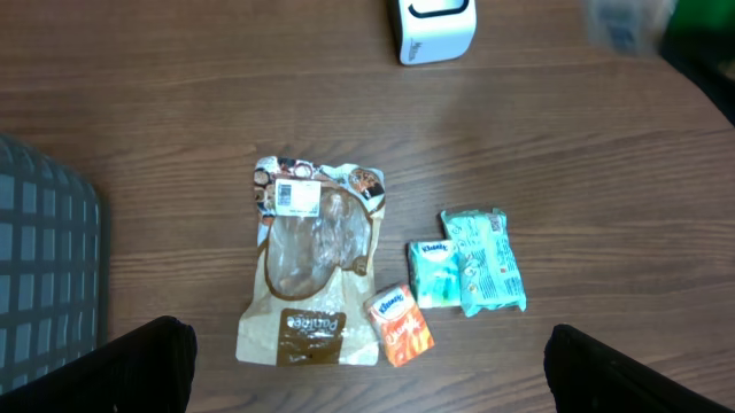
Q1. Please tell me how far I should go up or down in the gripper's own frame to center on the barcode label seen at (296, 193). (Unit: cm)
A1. down: 9.4 cm

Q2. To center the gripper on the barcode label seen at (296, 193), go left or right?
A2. left

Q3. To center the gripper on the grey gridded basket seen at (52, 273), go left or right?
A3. left

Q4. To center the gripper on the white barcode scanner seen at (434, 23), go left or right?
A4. right

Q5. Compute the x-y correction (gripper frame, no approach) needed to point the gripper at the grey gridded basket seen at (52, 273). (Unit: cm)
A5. left: 26.1 cm / down: 11.1 cm

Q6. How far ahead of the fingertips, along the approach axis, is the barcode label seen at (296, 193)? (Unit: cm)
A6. approximately 30.4 cm

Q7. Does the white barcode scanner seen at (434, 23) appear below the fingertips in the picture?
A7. no

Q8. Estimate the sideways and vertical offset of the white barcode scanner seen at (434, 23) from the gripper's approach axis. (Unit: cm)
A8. right: 7.3 cm / up: 7.5 cm

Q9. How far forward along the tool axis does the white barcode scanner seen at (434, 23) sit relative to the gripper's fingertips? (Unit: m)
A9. approximately 0.398 m

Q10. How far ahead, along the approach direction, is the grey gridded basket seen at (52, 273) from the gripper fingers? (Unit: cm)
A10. approximately 17.7 cm

